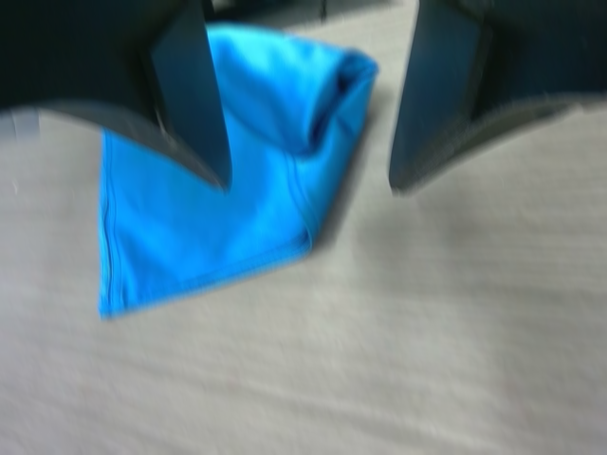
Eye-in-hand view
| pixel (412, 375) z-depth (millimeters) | 167 |
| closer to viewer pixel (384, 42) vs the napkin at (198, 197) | pixel (384, 42) |
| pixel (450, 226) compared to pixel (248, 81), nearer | pixel (450, 226) |
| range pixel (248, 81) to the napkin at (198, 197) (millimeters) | 83 |
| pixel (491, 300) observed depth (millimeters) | 159 |
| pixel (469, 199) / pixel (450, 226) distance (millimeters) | 15 |
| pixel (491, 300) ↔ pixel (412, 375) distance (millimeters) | 49 |
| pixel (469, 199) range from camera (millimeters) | 171 |
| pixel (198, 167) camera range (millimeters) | 114 |
